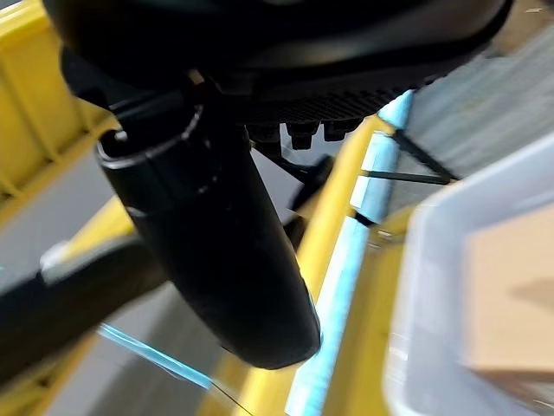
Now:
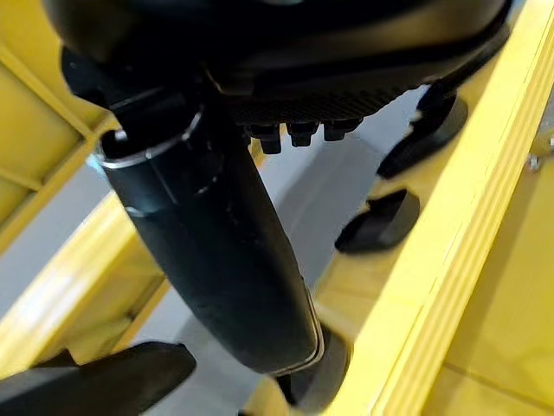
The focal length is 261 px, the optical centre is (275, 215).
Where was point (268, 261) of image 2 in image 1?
on the gripper
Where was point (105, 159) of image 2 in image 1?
on the gripper
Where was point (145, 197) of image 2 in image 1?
on the gripper
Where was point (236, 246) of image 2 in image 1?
on the gripper
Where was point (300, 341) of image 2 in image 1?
on the gripper
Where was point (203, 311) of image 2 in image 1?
on the gripper
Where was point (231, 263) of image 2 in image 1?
on the gripper
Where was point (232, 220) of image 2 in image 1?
on the gripper
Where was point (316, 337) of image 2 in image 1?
on the gripper
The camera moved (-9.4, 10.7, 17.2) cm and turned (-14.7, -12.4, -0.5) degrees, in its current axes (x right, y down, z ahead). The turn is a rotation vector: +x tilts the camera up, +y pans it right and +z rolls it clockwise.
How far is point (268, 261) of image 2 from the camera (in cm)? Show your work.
In image 1: it moves with the camera, so can't triangulate
Depth ≈ 8.2 cm
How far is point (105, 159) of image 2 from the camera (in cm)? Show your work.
In image 1: it moves with the camera, so can't triangulate
Depth ≈ 6.3 cm
